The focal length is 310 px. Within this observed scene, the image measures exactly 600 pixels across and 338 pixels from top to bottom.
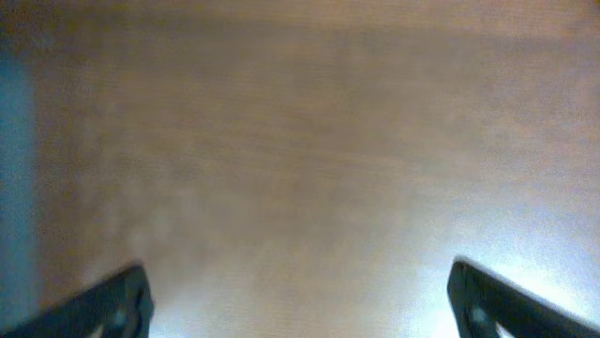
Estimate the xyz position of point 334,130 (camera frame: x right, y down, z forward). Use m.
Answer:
(0.022, -0.026, 0.199)

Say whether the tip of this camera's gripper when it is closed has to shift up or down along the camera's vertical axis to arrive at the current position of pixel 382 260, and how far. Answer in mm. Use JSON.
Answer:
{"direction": "down", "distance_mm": 30}

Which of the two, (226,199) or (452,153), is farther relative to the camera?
(226,199)

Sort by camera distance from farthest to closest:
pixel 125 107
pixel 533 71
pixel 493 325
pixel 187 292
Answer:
pixel 187 292, pixel 125 107, pixel 533 71, pixel 493 325

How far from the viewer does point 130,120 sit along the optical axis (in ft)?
0.69

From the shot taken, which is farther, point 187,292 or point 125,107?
point 187,292

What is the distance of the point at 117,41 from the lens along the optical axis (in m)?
0.20

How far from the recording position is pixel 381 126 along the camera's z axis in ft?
0.64

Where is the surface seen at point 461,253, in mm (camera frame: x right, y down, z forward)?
(110, 57, 206)

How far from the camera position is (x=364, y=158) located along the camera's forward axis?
201 millimetres

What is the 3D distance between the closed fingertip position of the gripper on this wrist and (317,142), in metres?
0.12

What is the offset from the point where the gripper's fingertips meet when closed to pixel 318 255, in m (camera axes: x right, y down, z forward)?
(0.013, 0.028, 0.122)

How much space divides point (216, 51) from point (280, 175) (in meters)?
0.09

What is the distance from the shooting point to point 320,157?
203mm

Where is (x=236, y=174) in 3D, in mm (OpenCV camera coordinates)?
(-45, 3, 211)

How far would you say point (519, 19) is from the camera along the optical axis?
176 mm

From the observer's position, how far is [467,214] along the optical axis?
0.659ft

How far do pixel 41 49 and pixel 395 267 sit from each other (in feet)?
0.94

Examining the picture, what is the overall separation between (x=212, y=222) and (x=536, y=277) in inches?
8.95

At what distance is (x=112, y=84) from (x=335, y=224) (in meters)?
0.18

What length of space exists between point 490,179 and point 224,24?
0.20 metres

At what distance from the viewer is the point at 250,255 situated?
0.22 metres

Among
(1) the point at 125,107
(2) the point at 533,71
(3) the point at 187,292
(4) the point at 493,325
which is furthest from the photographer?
(3) the point at 187,292

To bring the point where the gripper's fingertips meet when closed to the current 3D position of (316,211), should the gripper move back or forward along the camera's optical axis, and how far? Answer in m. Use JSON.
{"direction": "forward", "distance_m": 0.115}

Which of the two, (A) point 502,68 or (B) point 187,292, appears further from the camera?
(B) point 187,292

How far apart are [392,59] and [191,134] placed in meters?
0.14

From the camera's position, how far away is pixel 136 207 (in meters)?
0.22
